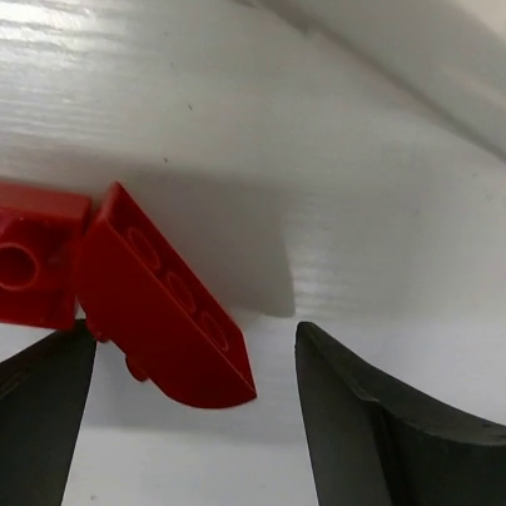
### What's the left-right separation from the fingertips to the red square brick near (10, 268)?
Left 4.4 cm

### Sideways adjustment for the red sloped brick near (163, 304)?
Left 0.6 cm

